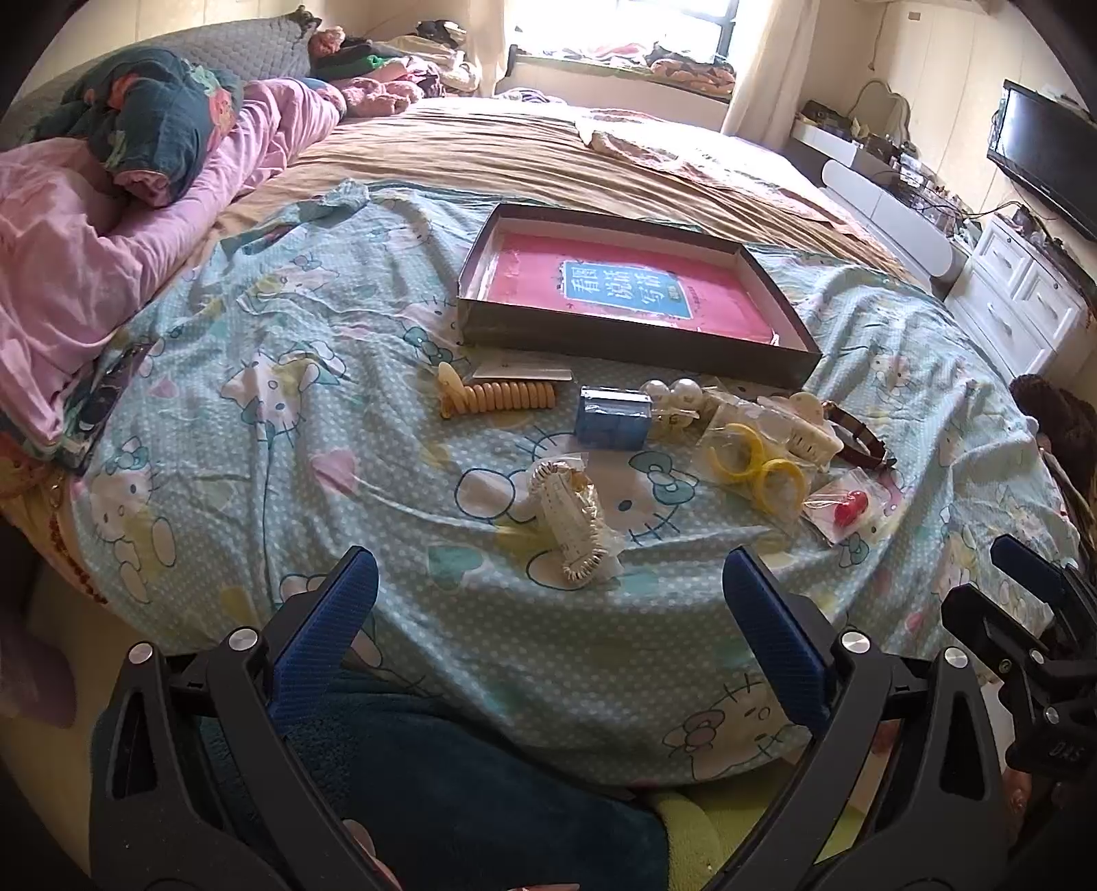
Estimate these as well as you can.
**If the gripper picked up the shallow dark-rimmed box seen at 550,279, would it bring it closer to the camera or farther from the camera to place it at the blue box seen at 615,419? Answer in JSON.**
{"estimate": "closer"}

**is the blue box seen at 615,419 narrow enough for a gripper opening of 0.09 m? Answer in JSON.**
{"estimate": true}

**camera-relative depth of the blue box seen at 615,419 versus the blue label: closer or farther? Answer in JSON.**
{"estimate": "closer"}

**Compared with the blue box seen at 615,419, is the shallow dark-rimmed box seen at 550,279 down or up in the picture? Answer in JSON.**
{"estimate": "up"}

